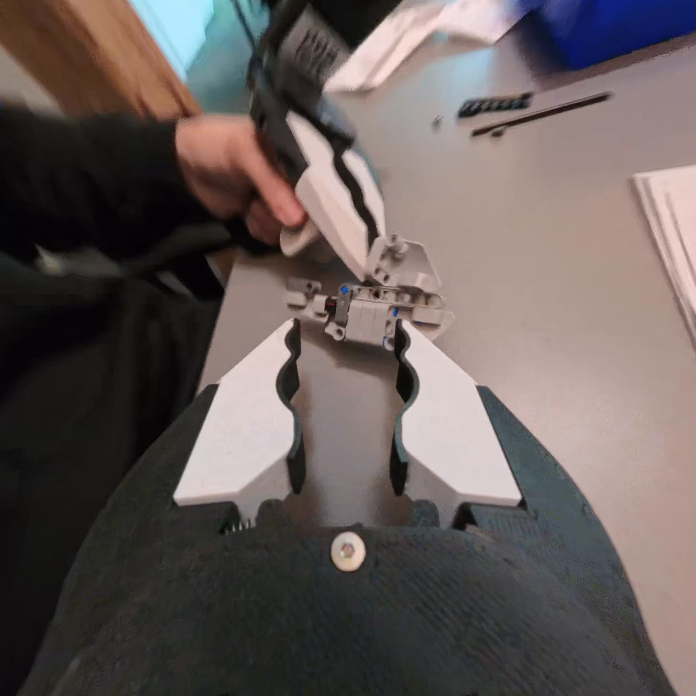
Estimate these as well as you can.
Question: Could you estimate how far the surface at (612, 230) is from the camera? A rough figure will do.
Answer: 0.17 metres

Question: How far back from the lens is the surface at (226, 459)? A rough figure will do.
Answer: 0.07 metres

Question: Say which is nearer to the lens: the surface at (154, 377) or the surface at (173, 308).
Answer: the surface at (154, 377)

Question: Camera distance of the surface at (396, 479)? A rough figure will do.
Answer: 0.08 metres

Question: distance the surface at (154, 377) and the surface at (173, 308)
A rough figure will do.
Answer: 0.08 metres

